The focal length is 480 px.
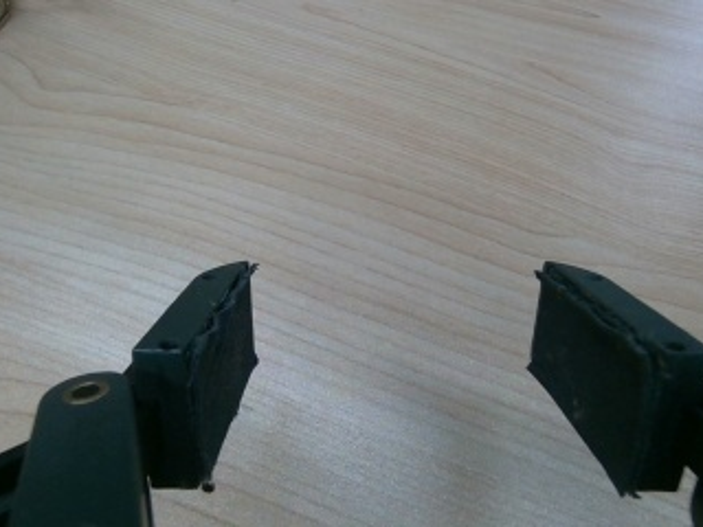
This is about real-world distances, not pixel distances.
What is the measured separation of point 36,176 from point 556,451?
0.196m

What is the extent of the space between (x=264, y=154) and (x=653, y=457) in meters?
0.155

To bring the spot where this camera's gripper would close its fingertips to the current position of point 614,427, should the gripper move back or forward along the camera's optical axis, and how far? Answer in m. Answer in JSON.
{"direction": "back", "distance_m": 0.036}

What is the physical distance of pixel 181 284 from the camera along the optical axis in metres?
0.152

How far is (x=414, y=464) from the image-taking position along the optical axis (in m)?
0.124

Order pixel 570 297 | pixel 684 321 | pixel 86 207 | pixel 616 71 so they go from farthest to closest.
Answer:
pixel 616 71, pixel 86 207, pixel 684 321, pixel 570 297

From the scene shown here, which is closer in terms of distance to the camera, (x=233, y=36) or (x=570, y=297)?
(x=570, y=297)

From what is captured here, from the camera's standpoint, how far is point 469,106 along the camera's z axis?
0.663ft

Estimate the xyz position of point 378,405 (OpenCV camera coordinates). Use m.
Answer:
(0.008, 0.039, 0.132)

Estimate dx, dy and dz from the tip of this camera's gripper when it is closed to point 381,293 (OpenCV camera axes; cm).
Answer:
(0.0, 0.3, 3.9)

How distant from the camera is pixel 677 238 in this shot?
0.166 meters

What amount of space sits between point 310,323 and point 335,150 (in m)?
0.075

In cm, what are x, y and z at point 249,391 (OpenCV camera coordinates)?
(-2.8, 3.6, 13.3)

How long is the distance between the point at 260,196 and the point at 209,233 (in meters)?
0.023

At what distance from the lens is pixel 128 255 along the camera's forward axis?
0.517 feet

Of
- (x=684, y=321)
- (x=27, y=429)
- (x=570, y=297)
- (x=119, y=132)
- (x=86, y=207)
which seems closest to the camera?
(x=570, y=297)

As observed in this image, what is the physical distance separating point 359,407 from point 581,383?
0.063 metres

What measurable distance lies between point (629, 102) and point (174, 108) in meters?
0.195

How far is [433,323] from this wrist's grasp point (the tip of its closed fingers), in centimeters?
3.9

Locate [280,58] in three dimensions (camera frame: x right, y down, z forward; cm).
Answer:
(-3.3, -9.4, 21.8)

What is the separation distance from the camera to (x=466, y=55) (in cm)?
22.2

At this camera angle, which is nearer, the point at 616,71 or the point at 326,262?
the point at 326,262

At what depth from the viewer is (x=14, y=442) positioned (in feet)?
0.410

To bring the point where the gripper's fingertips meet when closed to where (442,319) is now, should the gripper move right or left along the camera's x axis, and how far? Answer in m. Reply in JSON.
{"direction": "right", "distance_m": 0.019}

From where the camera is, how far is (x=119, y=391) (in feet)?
0.209

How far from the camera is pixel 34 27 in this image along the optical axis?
0.747 ft

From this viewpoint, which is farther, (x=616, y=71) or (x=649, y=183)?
(x=616, y=71)
